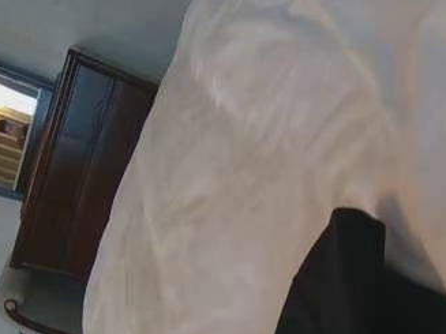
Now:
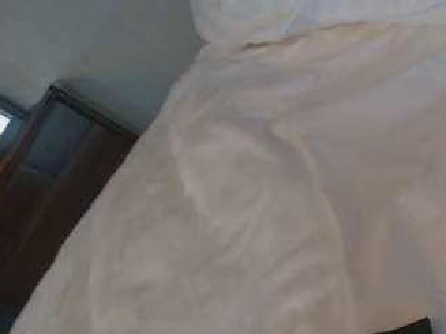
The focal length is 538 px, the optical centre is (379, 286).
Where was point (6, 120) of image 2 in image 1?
[35, 101]
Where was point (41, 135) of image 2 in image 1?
[72, 103]
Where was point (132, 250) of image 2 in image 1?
[178, 174]
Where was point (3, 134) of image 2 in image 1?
[36, 113]
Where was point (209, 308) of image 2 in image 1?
[259, 197]
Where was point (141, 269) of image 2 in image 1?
[189, 188]
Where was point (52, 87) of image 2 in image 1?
[71, 52]
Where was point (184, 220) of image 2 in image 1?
[220, 128]
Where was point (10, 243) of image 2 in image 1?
[68, 214]
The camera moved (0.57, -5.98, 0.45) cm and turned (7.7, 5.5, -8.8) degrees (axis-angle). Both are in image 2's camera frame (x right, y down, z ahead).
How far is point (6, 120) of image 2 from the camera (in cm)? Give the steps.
Same point in image 1: (35, 101)
Lens distortion: too large to triangulate
Estimated depth ≈ 272.7 cm
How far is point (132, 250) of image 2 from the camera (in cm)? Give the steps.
Same point in image 1: (178, 174)
Lens distortion: small
Corrected for the turn = (178, 174) rotated by (-7.7, -5.5, 8.8) degrees = (137, 211)
Shift in y = 211 − 250 = -39 px
Pixels from centre = 211 − 286 = -75 px
Depth = (focal length × move down − pixels from centre × move ahead) / shift = (538 × (-5.98) − (-75) × 0.45) / (-39) = (-3217.24 − (-33.75)) / (-39) = -3183.49 / (-39) = 81.6 cm
